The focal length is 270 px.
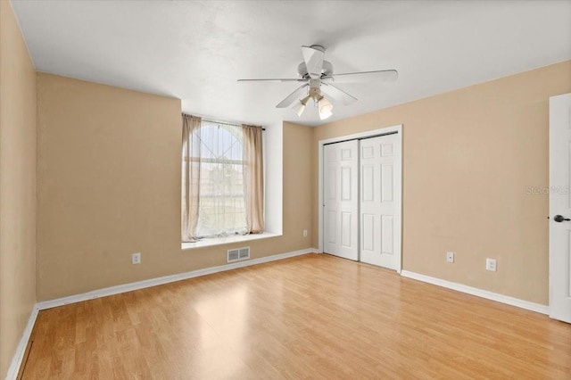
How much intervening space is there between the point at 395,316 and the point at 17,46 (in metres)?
3.84

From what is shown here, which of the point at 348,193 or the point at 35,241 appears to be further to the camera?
the point at 348,193

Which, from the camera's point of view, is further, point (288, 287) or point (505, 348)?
point (288, 287)

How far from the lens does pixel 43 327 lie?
2.39 m

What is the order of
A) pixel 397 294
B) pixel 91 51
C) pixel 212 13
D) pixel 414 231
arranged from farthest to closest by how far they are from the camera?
pixel 414 231
pixel 397 294
pixel 91 51
pixel 212 13

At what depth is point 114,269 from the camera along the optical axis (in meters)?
3.21

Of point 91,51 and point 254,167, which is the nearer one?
point 91,51

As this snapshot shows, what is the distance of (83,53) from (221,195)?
2722 mm

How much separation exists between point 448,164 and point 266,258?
3046 mm

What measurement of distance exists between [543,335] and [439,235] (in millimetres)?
1390

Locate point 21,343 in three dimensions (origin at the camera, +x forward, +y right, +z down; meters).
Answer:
(2.04, -1.98, 1.16)

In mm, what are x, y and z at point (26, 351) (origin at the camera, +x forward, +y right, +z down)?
(2041, -1946, 1209)

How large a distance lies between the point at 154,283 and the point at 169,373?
6.22 ft

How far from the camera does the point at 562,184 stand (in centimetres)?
252

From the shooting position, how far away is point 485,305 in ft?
9.37

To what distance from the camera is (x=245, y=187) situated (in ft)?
16.4

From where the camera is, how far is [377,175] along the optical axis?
170 inches

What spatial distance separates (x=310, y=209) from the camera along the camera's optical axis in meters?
5.36

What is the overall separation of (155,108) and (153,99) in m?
0.11

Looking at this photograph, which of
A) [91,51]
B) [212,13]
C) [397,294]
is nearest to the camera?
[212,13]

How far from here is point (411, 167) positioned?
3799mm

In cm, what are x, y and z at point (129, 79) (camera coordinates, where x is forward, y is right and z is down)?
(302, -173, -122)

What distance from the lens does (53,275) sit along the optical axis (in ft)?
9.34
